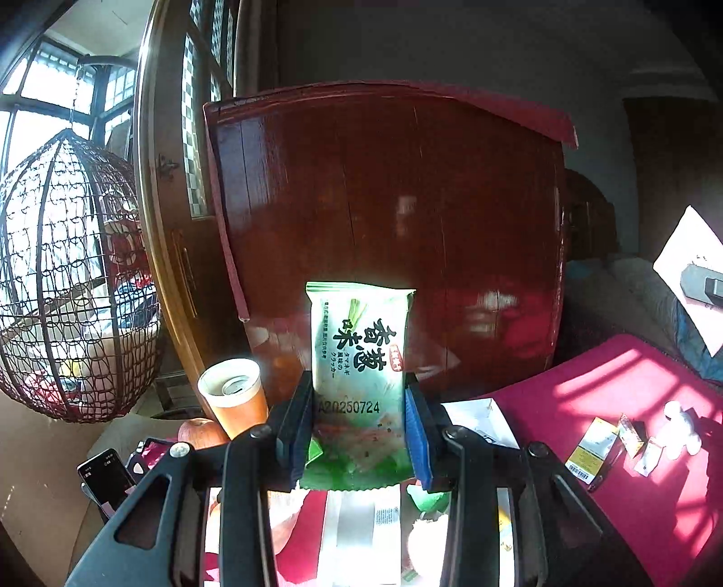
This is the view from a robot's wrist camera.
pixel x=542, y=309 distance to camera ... 42.3 cm
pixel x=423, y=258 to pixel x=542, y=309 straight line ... 26.2 cm
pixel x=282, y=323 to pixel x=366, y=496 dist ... 26.2 cm
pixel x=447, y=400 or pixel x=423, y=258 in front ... Pixel x=423, y=258
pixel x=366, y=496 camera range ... 30.3 cm
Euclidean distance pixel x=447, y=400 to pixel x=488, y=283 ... 21.8 cm
